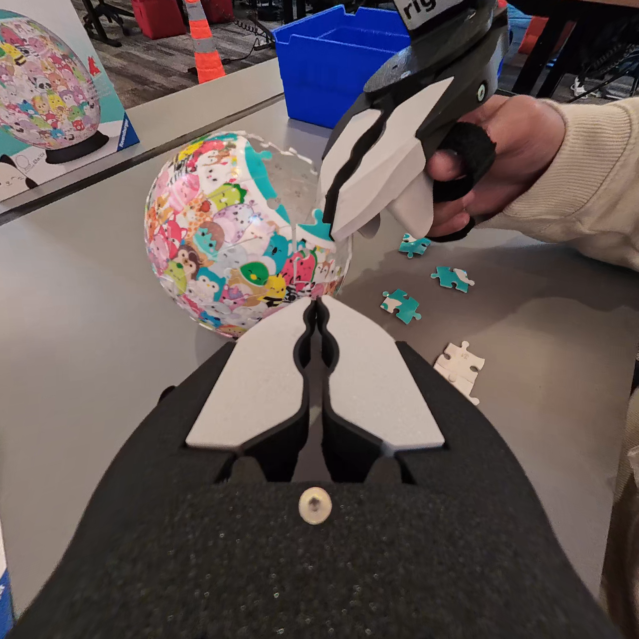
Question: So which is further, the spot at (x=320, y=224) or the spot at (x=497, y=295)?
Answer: The spot at (x=497, y=295).

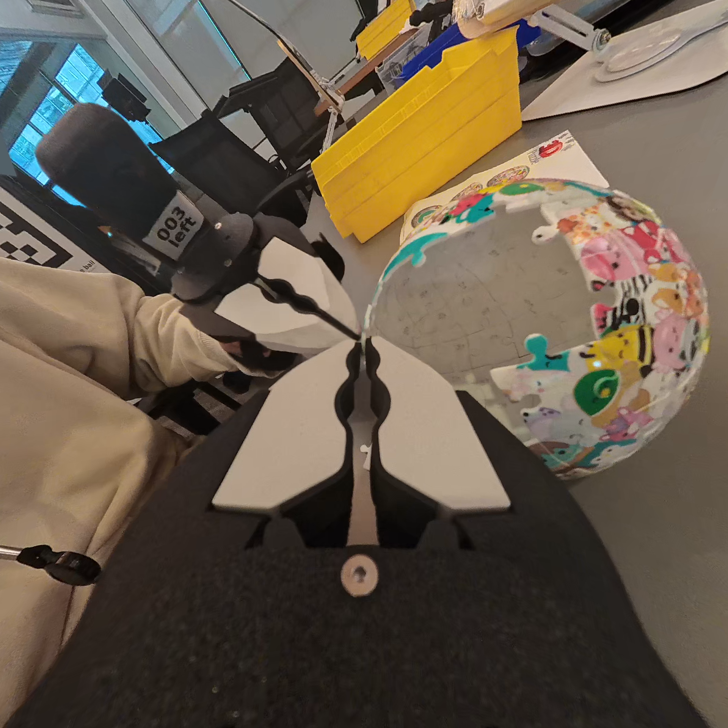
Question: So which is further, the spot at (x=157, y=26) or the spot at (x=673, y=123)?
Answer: The spot at (x=157, y=26).

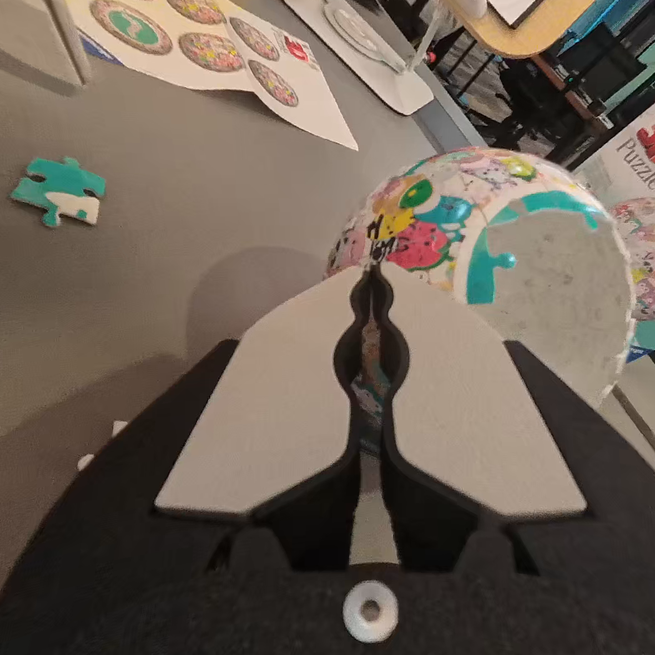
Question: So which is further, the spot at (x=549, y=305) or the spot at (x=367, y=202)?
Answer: The spot at (x=367, y=202).

